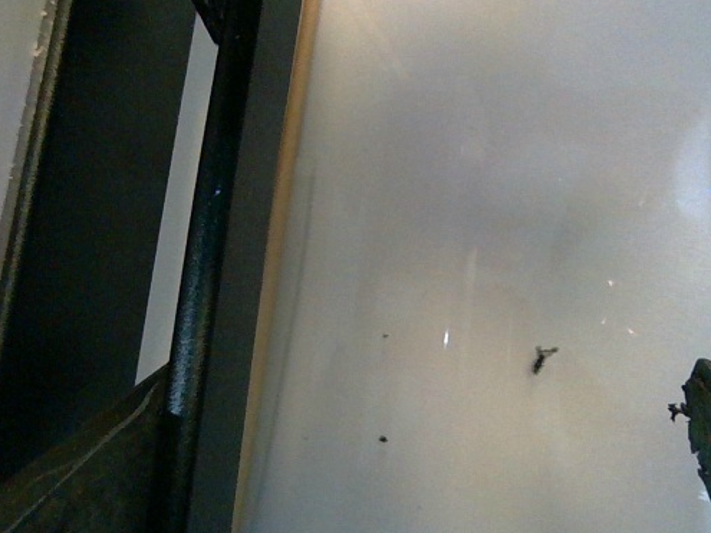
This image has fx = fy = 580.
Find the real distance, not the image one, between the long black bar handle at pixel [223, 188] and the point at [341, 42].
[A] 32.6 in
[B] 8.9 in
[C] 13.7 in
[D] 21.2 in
[B] 8.9 in
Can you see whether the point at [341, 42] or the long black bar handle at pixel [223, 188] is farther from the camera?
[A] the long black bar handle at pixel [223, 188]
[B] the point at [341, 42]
[B] the point at [341, 42]
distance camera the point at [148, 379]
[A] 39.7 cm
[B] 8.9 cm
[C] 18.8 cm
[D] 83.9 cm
[B] 8.9 cm
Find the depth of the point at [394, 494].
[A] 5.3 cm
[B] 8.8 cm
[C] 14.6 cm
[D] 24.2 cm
[D] 24.2 cm
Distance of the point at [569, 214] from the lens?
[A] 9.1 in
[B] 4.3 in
[A] 9.1 in
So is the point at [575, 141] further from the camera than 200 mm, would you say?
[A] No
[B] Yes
[B] Yes
